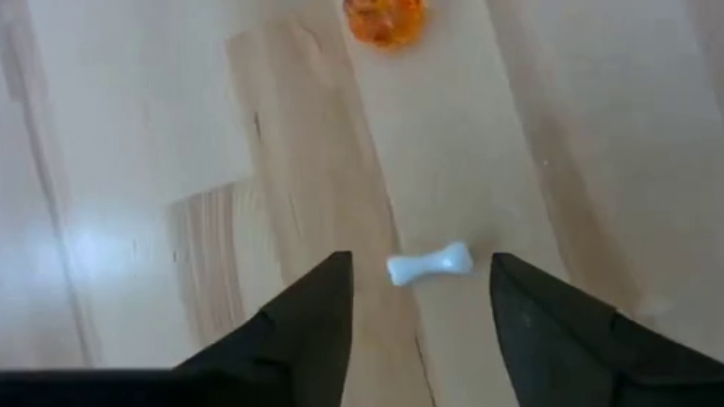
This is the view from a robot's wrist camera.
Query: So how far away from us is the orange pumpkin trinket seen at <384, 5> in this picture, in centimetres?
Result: 13.2cm.
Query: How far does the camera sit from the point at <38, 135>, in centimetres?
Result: It's about 19.8cm away.
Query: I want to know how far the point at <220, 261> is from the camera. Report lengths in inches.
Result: Around 6.6in.
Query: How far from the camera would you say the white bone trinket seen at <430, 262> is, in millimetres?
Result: About 138mm.
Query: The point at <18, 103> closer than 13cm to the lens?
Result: No.
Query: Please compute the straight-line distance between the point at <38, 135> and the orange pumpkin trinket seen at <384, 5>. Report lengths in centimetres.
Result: Estimated: 15.8cm.
